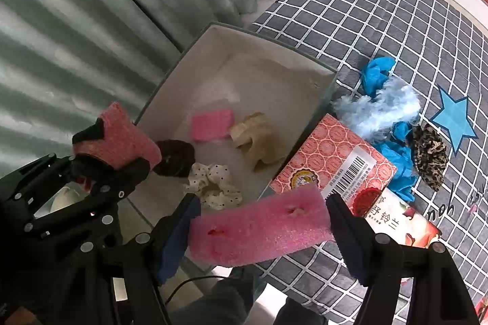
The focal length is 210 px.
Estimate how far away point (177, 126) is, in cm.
34.4
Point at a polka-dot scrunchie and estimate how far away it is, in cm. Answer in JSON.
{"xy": [214, 183], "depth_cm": 28.2}
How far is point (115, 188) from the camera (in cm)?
10.7
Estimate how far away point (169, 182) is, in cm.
32.5
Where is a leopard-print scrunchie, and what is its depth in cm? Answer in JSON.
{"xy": [429, 155], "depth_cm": 21.8}
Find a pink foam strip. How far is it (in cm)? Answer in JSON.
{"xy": [260, 230], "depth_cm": 8.6}
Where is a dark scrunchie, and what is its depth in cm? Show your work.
Location: (175, 158)
Edge pixels: (173, 177), (177, 139)
Size in pixels = √((177 − 173)² + (177 − 139)²) = 38 px
Physical size ≈ 5.2 cm
Depth = focal length × physical size ÷ size in pixels = 210 × 5.2 ÷ 38 = 28.7 cm
